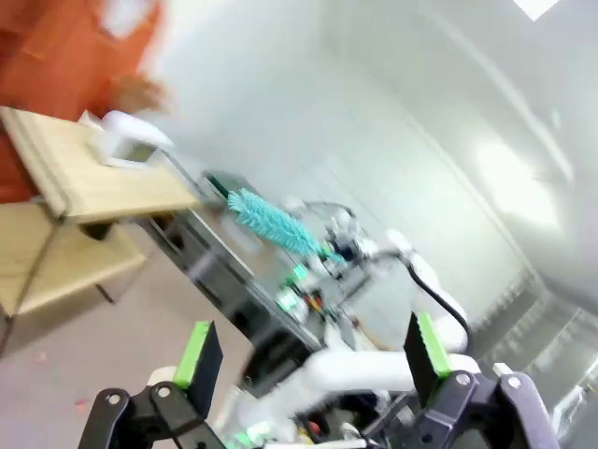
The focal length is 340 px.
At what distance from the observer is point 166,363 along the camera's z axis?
70.9cm

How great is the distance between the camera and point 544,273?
3.250 metres

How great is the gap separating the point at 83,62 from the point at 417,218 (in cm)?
343.5

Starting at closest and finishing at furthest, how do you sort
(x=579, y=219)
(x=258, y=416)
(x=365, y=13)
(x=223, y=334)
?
(x=258, y=416) < (x=223, y=334) < (x=579, y=219) < (x=365, y=13)

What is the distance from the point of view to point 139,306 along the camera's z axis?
2.578 feet

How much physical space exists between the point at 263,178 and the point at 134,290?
2.730 meters

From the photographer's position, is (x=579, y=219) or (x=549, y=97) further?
(x=579, y=219)

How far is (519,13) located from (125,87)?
5.381 ft

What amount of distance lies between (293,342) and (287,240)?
4.604 feet

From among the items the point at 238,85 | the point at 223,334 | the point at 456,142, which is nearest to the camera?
the point at 223,334

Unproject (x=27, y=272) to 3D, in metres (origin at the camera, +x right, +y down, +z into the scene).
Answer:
(-0.389, 0.062, 0.368)

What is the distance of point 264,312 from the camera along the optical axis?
2.118 metres

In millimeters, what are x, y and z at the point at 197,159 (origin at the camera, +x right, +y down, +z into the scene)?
(-1007, -692, 3187)

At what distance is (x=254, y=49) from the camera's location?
2.313 metres

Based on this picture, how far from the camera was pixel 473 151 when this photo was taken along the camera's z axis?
9.076 ft

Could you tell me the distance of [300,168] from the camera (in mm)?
3442

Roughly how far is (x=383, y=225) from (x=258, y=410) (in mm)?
2862

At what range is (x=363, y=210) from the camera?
349.9 centimetres

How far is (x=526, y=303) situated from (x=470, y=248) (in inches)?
39.21

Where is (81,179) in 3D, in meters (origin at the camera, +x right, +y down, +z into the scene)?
(-0.262, -0.061, 0.345)

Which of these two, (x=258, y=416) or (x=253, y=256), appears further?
(x=253, y=256)

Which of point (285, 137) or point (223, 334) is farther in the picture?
point (285, 137)

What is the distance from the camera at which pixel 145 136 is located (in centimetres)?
47.3
